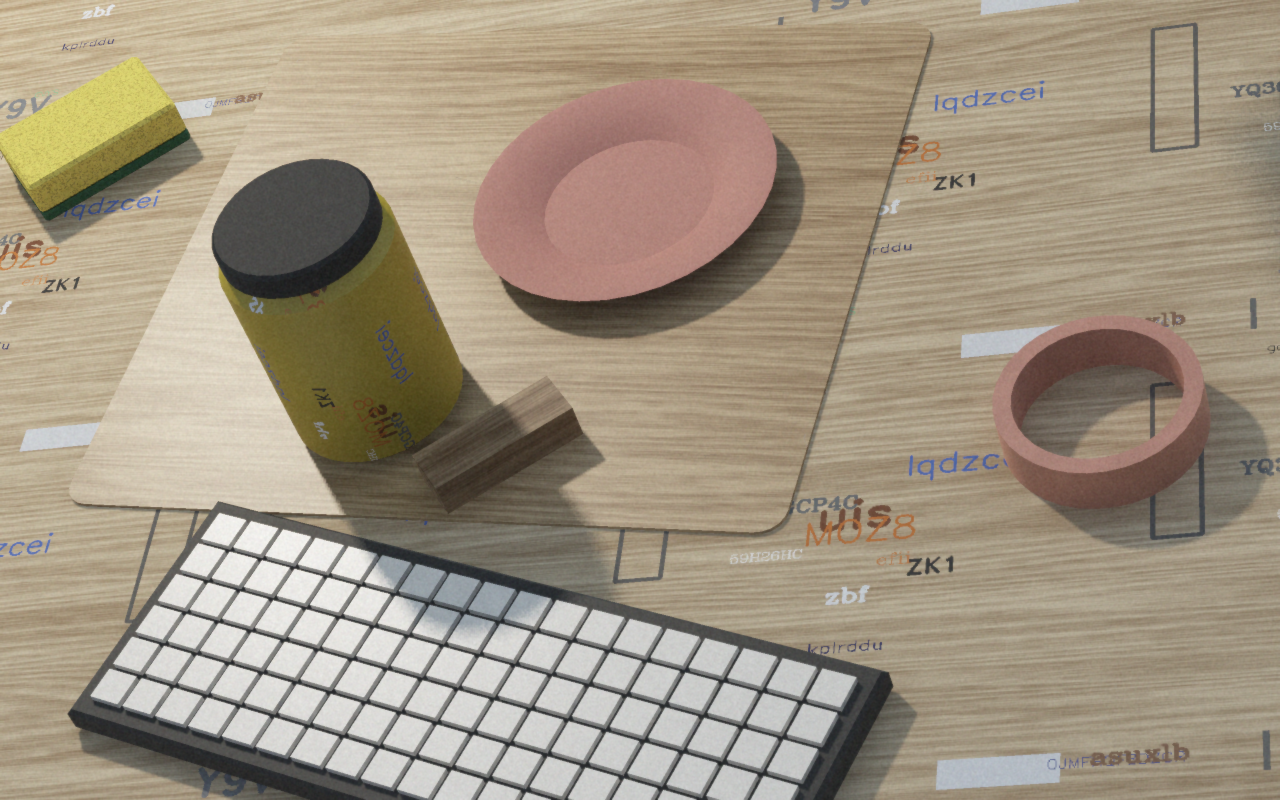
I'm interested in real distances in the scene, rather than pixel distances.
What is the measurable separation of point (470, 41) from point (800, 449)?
382mm

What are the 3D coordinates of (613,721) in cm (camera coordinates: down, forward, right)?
(13.6, 127.1, -1.1)

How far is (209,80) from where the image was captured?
1.678m

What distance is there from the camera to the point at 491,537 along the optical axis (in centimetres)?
138.5

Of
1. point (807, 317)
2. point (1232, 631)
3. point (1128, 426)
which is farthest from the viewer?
point (807, 317)

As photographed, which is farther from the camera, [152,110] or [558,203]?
[152,110]

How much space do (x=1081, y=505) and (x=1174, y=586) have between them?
6.1cm

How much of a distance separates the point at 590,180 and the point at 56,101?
1.079 ft

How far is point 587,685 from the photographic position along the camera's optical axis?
1.292 m

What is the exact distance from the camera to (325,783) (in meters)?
1.294

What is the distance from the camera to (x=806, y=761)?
1.230 m

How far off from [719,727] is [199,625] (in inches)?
10.44

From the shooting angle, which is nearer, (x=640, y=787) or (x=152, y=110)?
(x=640, y=787)

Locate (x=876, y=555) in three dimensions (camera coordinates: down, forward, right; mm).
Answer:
(68, 1317, 104)

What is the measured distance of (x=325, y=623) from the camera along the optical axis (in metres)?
1.353

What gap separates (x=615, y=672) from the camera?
1.289 m

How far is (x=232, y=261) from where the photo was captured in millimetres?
1362

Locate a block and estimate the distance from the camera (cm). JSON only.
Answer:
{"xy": [497, 444], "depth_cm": 139.6}
